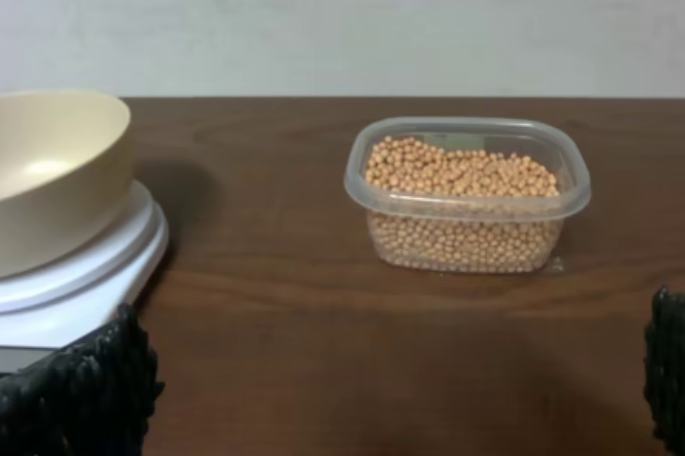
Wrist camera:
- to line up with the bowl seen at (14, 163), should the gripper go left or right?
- left
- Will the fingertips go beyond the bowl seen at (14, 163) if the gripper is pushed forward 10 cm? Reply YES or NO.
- NO
